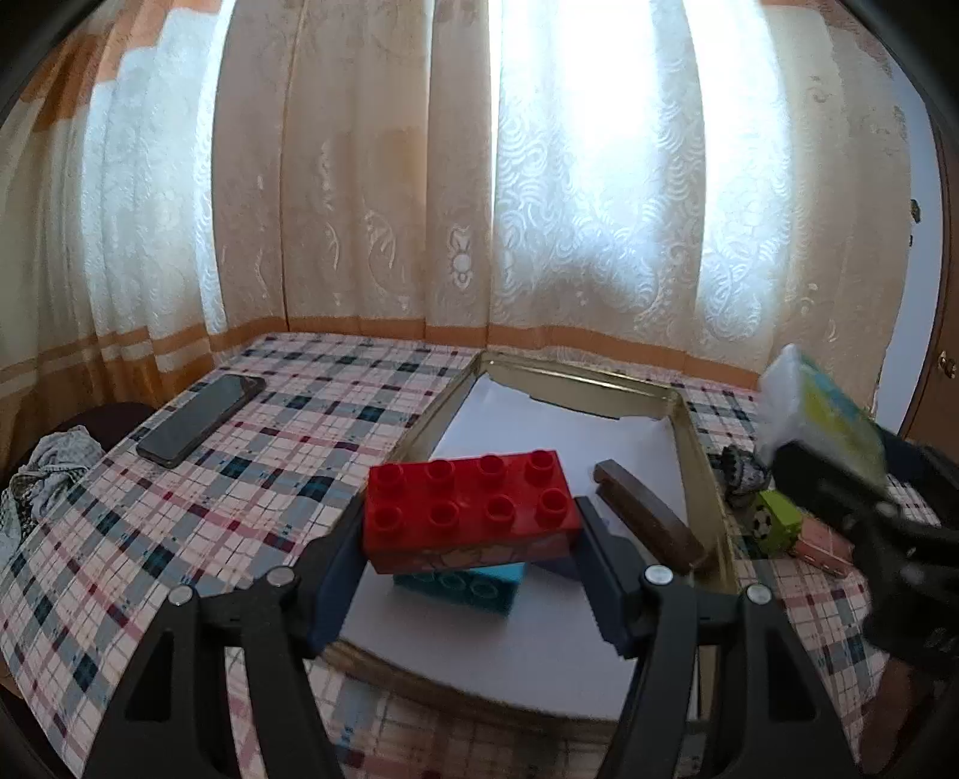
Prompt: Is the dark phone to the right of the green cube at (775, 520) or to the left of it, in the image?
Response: Left

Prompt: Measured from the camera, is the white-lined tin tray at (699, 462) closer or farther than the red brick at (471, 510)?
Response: Farther

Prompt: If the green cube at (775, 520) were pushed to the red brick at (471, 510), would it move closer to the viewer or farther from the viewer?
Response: Closer

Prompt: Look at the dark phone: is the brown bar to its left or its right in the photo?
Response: Right

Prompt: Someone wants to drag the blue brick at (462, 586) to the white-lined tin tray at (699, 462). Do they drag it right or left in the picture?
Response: Right

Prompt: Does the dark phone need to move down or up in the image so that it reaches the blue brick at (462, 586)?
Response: Down

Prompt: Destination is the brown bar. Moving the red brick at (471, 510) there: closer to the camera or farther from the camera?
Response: Farther

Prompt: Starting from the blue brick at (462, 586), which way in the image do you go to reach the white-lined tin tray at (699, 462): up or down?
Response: Up

